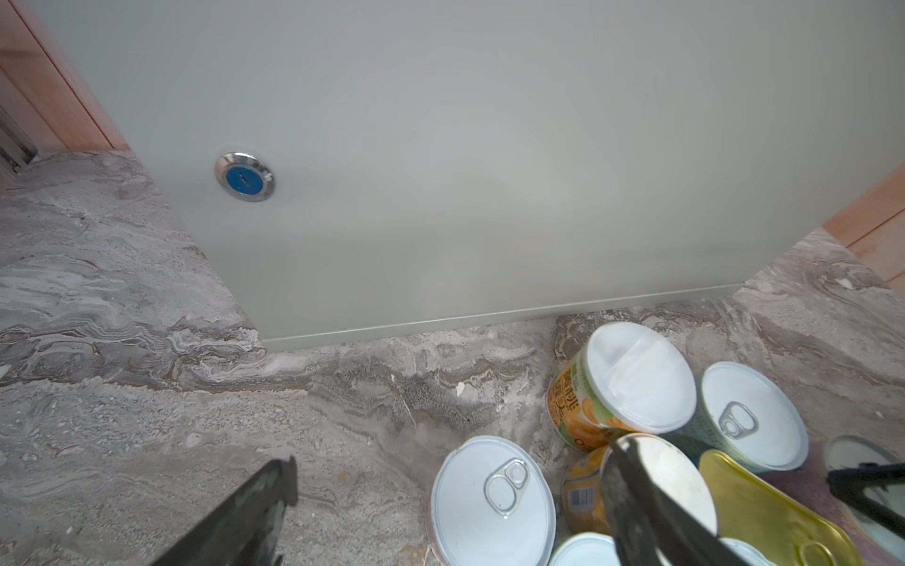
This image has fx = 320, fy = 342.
Operator: Along the approach direction, how far is the pull-tab can at <491, 500> past the fingertips? Reply in plain English.
Robot: 5.7 centimeters or so.
Operator: What's the planar correction from the current tool axis to the pull-tab can at <491, 500>? Reply in plain English.
Robot: Adjust 3.1 centimeters to the right and 10.4 centimeters down.
